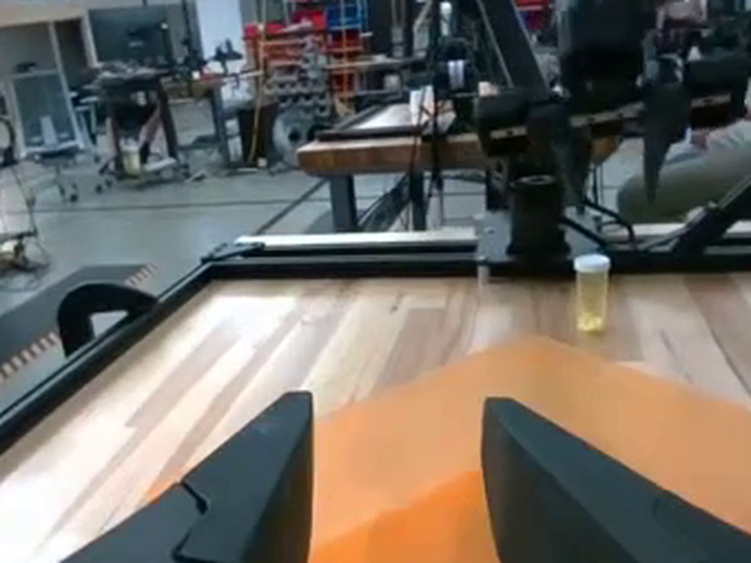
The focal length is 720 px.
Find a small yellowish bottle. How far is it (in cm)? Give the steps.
Location: (590, 267)
Edge pixels: (592, 253), (592, 331)
Size in the image = 331 − 253 = 78 px
Actual size ≈ 6.7 cm
Distance from the camera = focal length × actual size / size in the image = 720 × 6.7 / 78 = 61.8 cm
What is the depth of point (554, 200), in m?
0.724
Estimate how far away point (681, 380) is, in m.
0.518
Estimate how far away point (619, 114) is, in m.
0.527
